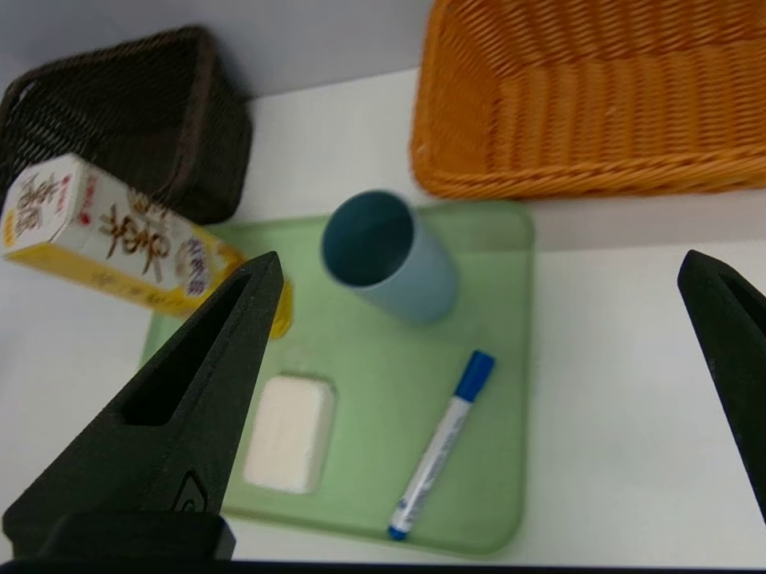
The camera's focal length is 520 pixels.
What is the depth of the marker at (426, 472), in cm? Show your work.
Physical size ~ 14.5 cm
Endpoints: (393, 539), (486, 354)
Size in the image = sqrt((486 - 393)**2 + (539 - 354)**2) = 207 px
Distance from the camera = focal length * physical size / size in the image = 520 * 14.5 / 207 = 36.4 cm
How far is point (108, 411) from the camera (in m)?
0.075
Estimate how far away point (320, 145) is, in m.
0.535
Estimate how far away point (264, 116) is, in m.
0.580
